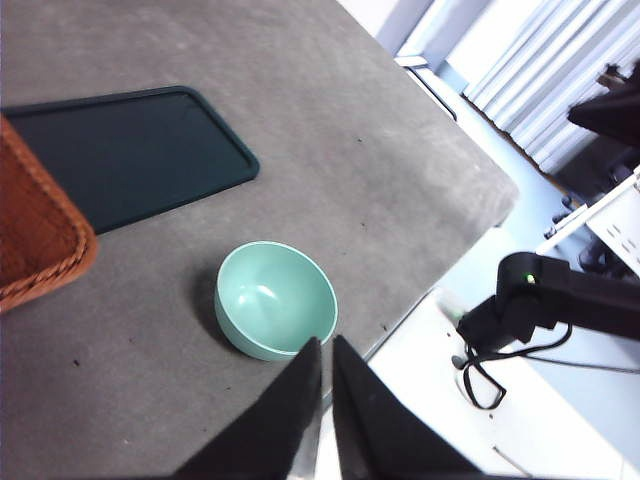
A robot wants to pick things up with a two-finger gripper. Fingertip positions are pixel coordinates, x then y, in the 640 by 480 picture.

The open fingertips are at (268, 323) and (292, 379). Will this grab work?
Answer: Yes

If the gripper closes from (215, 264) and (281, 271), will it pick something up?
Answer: No

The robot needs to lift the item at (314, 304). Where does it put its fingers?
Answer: [[267, 305], [339, 328]]

